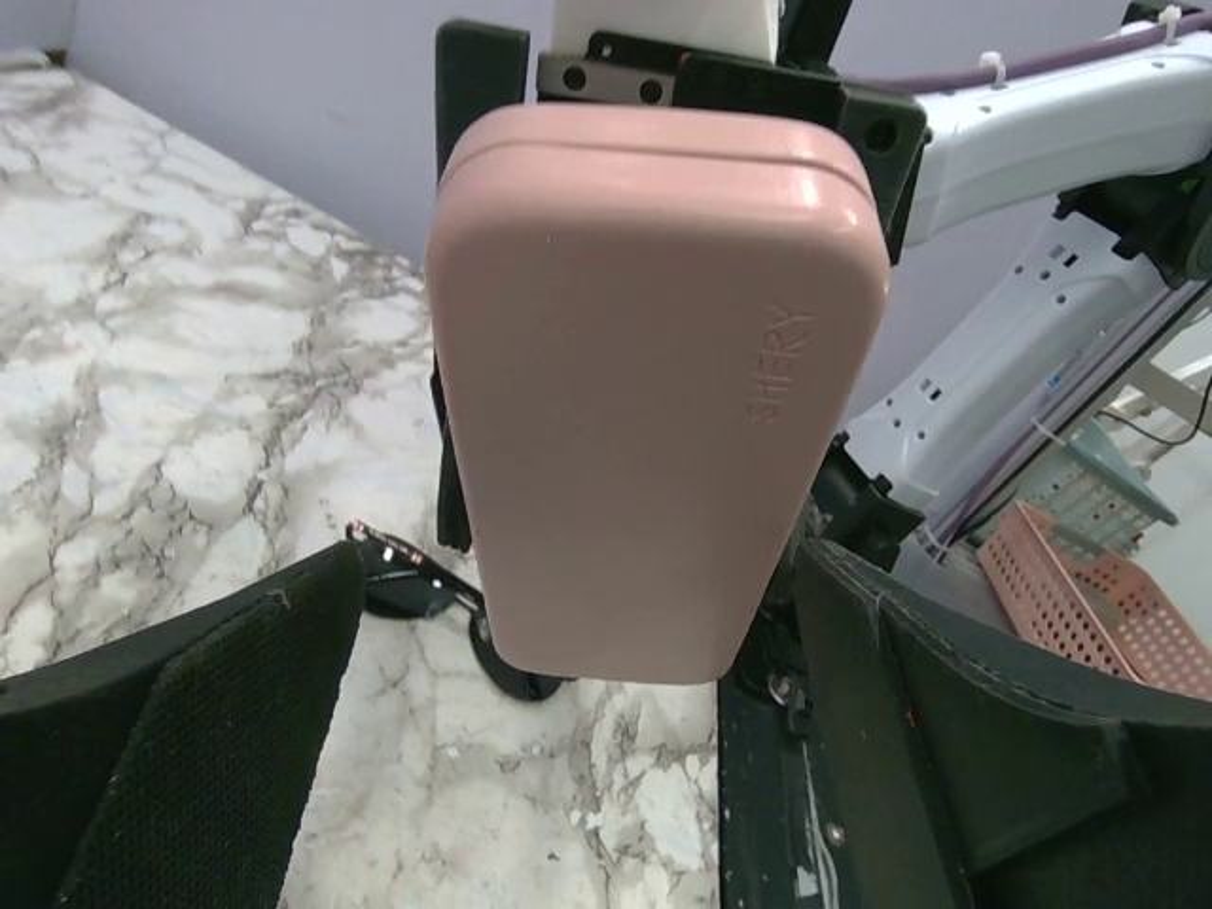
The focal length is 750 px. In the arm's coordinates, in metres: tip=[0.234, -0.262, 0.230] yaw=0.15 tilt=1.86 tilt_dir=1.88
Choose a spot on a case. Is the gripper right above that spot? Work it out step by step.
Case: pixel (654, 377)
Spot straight below the gripper: (576, 556)
Error right in the picture ≈ -0.007 m, after correcting for the viewing angle (in raw pixels, the point is right of the landing spot)
Error up in the picture ≈ -0.009 m, after correcting for the viewing angle (in raw pixels, the point is above the landing spot)
Picture right, in the arm's axes = (cos(yaw), sin(yaw)) = (cos(0.15), sin(0.15)) = (0.989, 0.149)
Picture up, in the arm's axes = (-sin(yaw), cos(yaw)) = (-0.149, 0.989)
Move = error right × picture right + error up × picture up = -0.007 × (0.989, 0.149) + (-0.009) × (-0.149, 0.989) = (-0.006, -0.010) m
New position = tip + move = (0.234, -0.262) + (-0.006, -0.010) = (0.228, -0.272) m
Distance to move = √((-0.006)² + (-0.010)²) = 0.012 m
Lined up (within 0.02 m)? 0.012 < 0.02, so yes
